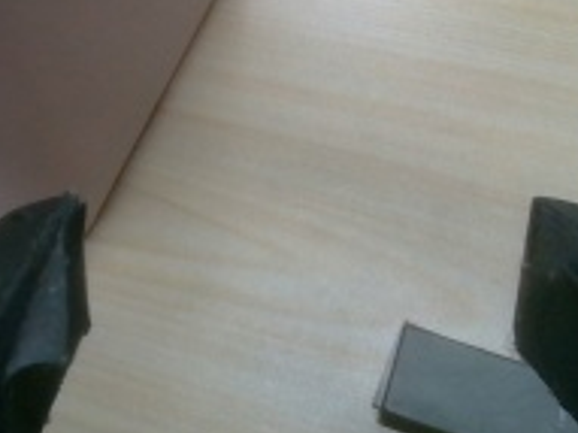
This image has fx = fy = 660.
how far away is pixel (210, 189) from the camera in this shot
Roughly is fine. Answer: About 0.16 meters from the camera.
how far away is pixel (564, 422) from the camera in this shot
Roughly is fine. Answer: About 0.13 meters from the camera.
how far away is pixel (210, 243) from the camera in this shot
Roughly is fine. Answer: About 0.15 meters from the camera.
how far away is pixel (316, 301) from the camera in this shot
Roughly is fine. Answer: About 0.15 meters from the camera.
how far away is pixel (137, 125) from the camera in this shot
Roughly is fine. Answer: About 0.16 meters from the camera.
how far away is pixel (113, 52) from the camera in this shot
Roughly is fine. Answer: About 0.13 meters from the camera.
